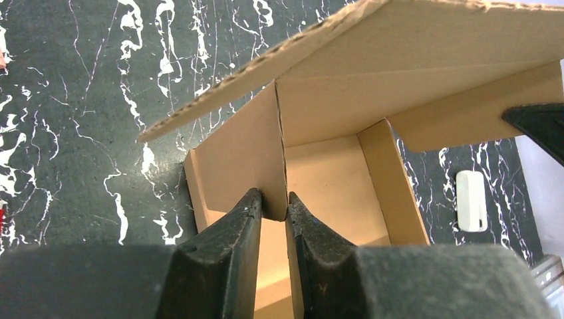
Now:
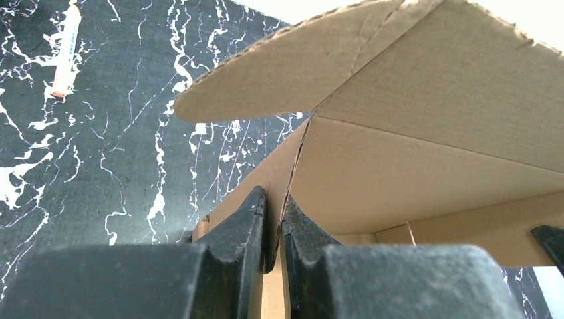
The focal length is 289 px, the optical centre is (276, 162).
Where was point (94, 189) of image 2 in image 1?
[81, 158]
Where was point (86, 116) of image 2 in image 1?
[39, 84]
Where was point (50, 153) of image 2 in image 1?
[23, 134]
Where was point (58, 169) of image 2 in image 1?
[39, 148]
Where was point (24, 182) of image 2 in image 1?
[12, 169]
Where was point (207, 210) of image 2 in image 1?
[196, 151]
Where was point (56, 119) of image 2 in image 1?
[10, 96]
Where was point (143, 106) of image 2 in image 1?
[96, 56]
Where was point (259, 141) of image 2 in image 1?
[232, 65]
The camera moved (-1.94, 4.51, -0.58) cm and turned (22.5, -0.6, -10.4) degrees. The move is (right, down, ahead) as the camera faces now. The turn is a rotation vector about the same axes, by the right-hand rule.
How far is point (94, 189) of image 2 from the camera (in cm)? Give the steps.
Match in image 1: (81, 158)
Lens distortion: small
With the camera's turn undone = (81, 158) rotated by (-22.5, 0.6, 10.4) degrees = (69, 238)
Parallax in y = 238 - 189 = 49 px
Pixels from centre = 238 - 162 = 76 px
Depth = (focal length · move down - pixels from centre · move ahead) / parallax = (289 · 4.51 - 76 · (-0.58)) / 49 = (1303.39 - (-44.08)) / 49 = 1347.47 / 49 = 27.5 cm
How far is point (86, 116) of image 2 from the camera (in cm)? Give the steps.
Match in image 1: (39, 84)
Lens distortion: small
With the camera's turn undone = (39, 84) rotated by (-22.5, 0.6, 10.4) degrees = (63, 160)
Parallax in y = 160 - 116 = 44 px
Pixels from centre = 160 - 162 = -2 px
Depth = (focal length · move down - pixels from centre · move ahead) / parallax = (289 · 4.51 - (-2) · (-0.58)) / 44 = (1303.39 - 1.16) / 44 = 1302.23 / 44 = 29.6 cm
